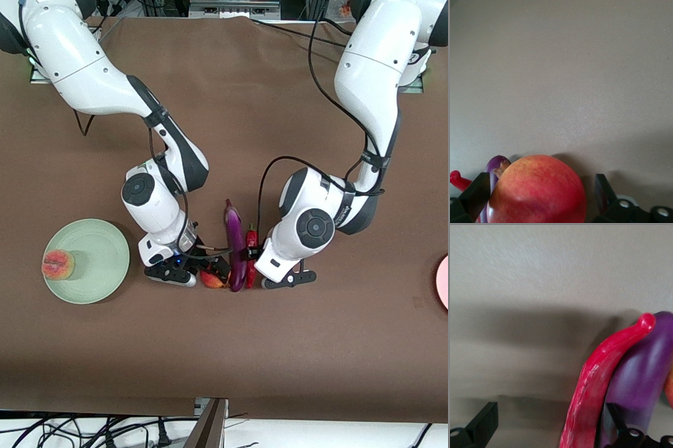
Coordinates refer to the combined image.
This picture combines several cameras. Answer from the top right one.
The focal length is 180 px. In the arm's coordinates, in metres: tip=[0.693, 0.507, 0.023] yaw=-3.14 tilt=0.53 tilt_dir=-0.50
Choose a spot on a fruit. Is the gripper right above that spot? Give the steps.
Fruit: pixel (539, 190)
Going straight down, the gripper lands at: (544, 177)
Error right in the picture ~ 0.018 m (measured parallel to the ground, though from here the point appears left of the landing spot)
Error up in the picture ~ 0.001 m
Picture right, in the arm's axes = (cos(yaw), sin(yaw)) = (cos(-3.14), sin(-3.14)) = (-1.000, -0.002)
Picture up, in the arm's axes = (-sin(yaw), cos(yaw)) = (0.002, -1.000)
Move = error right * picture right + error up * picture up = 0.018 * (-1.000, -0.002) + 0.001 * (0.002, -1.000) = (-0.018, -0.001) m
New position = tip + move = (0.693, 0.507) + (-0.018, -0.001) = (0.675, 0.506) m
Distance to move = sqrt((-0.018)**2 + (-0.001)**2) = 0.018 m
Lined up (within 0.02 m)? 0.018 < 0.02, so yes
